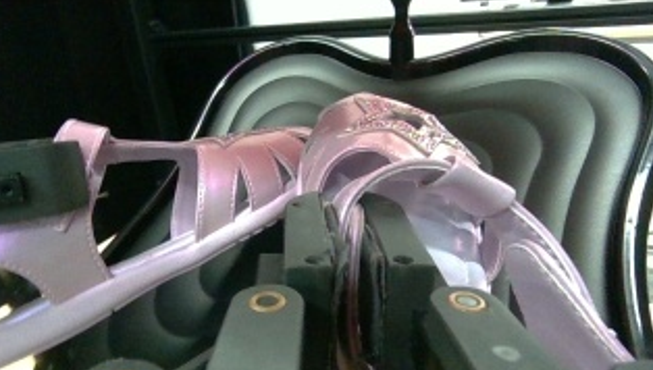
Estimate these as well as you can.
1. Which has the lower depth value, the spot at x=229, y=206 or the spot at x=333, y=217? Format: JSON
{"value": "spot at x=333, y=217"}
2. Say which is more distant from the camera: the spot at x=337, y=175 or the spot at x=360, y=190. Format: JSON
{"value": "spot at x=337, y=175"}
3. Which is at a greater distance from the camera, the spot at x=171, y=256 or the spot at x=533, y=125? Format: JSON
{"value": "spot at x=533, y=125"}
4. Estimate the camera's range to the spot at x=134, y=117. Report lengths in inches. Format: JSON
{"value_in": 53.1}
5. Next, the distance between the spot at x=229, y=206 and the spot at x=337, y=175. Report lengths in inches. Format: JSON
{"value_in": 2.4}
